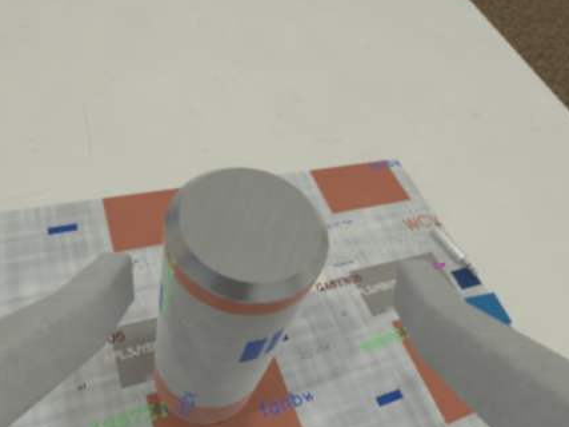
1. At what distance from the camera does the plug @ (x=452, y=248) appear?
34.0 cm
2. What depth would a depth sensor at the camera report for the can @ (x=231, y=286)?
13.3 cm
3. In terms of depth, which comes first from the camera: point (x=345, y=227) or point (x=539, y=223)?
Point (x=345, y=227)
